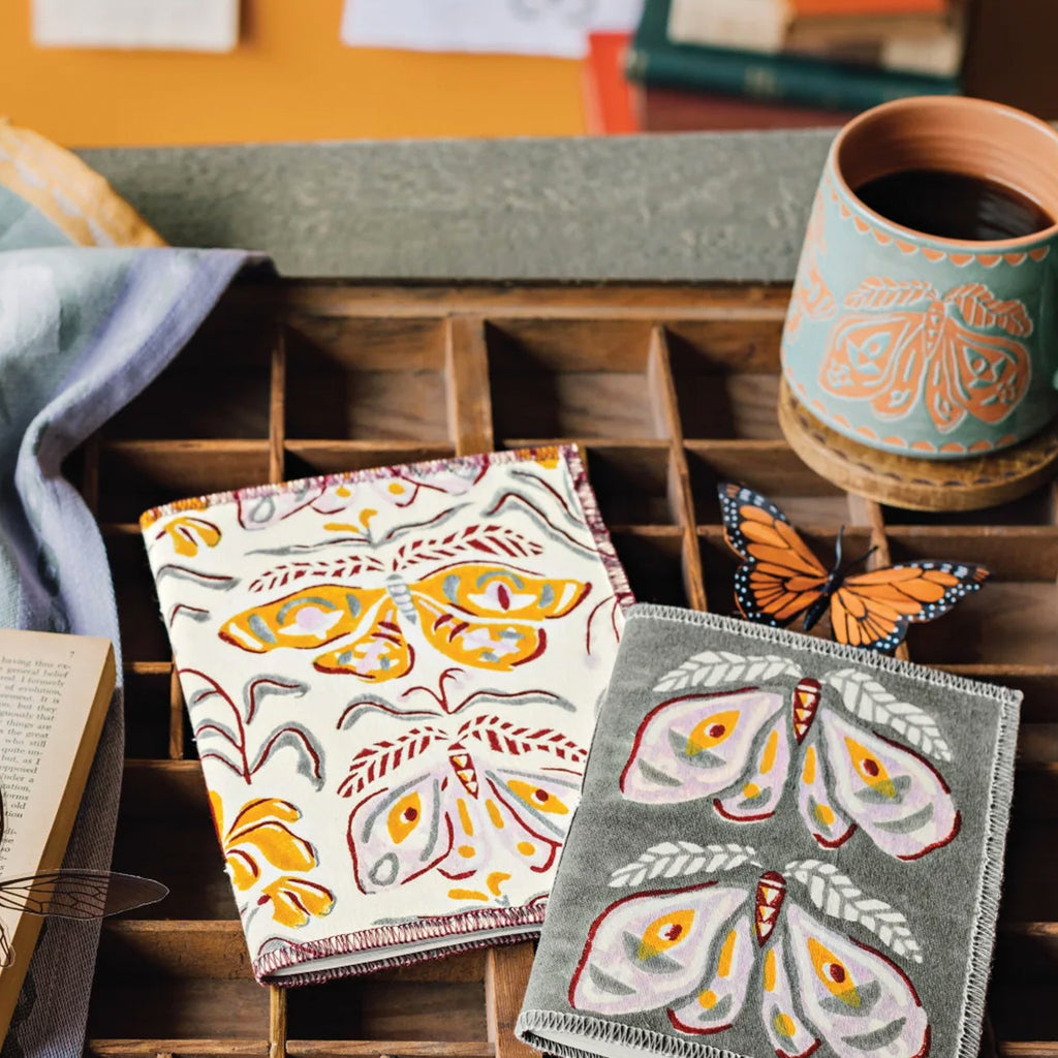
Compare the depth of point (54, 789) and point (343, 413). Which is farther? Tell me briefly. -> Point (343, 413), I'd say.
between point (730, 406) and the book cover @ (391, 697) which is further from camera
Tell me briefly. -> The farther one is point (730, 406).
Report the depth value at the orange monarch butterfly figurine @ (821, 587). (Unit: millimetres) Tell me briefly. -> 723 mm, roughly.
